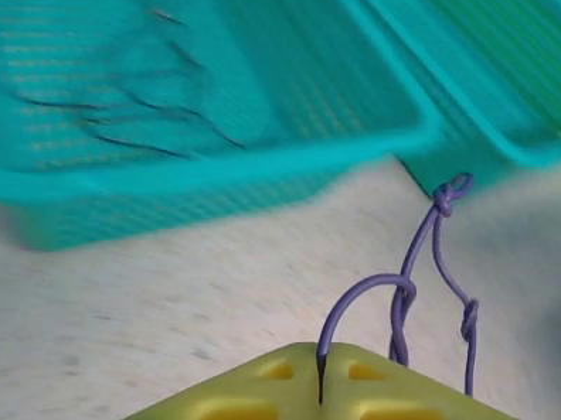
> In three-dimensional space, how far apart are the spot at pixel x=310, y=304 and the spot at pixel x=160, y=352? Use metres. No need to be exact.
Just about 0.10 metres.
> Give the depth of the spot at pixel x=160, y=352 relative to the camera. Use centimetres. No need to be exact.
Looks like 30 centimetres.
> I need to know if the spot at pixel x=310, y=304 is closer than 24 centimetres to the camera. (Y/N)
N
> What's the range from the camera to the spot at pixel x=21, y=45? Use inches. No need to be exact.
The camera is 15 inches from the spot at pixel x=21, y=45.
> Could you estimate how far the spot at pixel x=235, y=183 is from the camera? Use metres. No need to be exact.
That's 0.25 metres.
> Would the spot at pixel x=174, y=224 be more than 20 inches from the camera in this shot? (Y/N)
N
